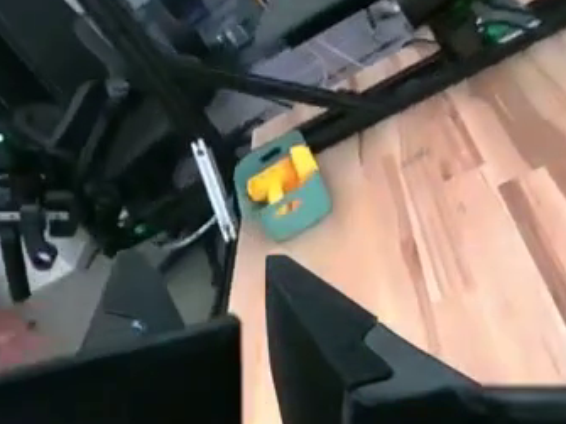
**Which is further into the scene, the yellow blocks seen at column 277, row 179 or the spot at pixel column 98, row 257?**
the spot at pixel column 98, row 257

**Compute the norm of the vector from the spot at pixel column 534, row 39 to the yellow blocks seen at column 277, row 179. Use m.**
0.354 metres

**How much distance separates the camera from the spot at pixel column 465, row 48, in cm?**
70.4 centimetres

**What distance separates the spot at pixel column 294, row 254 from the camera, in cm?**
64.7 centimetres

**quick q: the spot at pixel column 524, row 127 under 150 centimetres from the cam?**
yes

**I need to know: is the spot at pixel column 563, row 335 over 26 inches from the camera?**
no

